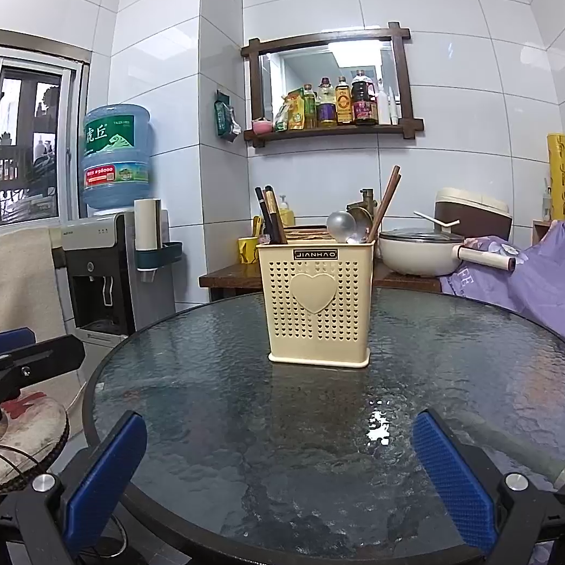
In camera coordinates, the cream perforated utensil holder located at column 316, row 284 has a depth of 40.2 centimeters.
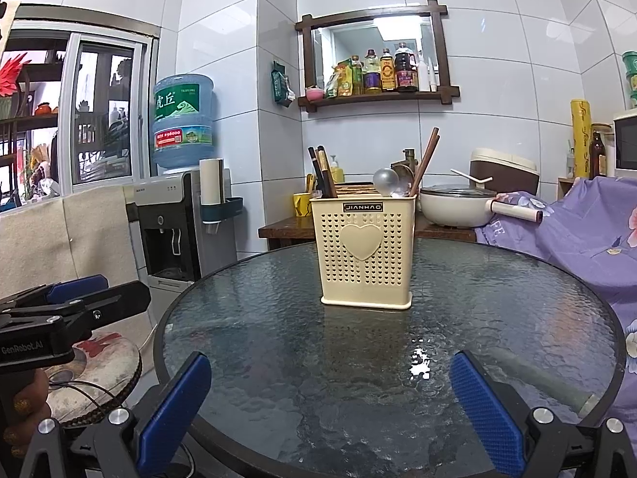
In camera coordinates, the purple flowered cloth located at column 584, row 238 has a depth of 65.3 centimeters.
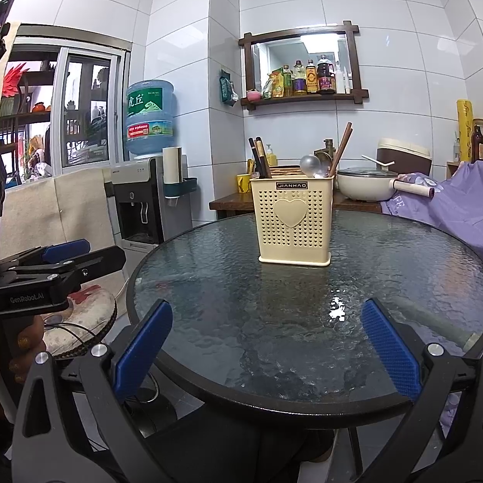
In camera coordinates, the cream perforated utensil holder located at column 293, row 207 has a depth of 40.1 centimeters.
